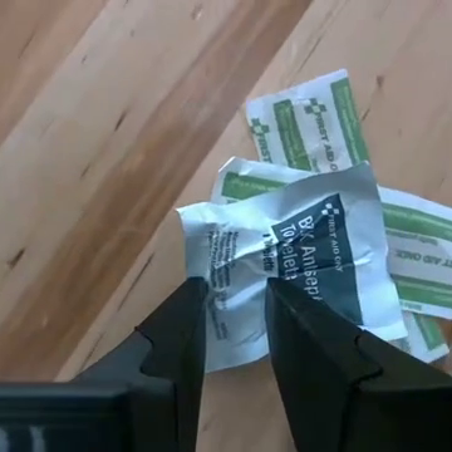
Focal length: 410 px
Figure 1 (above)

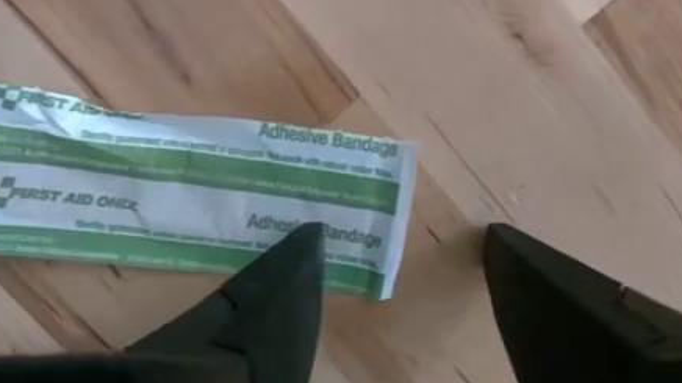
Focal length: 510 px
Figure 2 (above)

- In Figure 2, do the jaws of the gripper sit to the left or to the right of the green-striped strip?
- right
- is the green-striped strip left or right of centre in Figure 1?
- right
